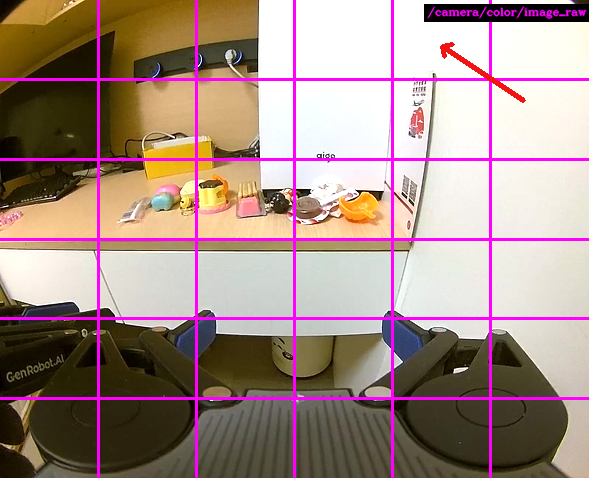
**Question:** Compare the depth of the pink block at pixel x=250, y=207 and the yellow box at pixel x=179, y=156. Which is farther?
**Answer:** the yellow box

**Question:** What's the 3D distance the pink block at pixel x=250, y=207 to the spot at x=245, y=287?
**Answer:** 11.5 centimeters

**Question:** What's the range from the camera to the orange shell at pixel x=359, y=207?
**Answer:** 37.7 centimeters

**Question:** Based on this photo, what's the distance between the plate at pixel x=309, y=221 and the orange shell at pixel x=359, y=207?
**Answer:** 7.5 centimeters

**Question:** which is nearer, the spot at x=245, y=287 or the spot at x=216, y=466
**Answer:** the spot at x=216, y=466

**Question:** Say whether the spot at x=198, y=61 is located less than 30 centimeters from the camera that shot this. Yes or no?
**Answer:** no

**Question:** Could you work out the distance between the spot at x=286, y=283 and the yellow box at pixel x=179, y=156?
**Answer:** 52.0 centimeters

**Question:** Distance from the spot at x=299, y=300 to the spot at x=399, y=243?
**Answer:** 15.5 centimeters

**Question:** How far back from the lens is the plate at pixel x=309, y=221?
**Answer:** 36.9 centimeters

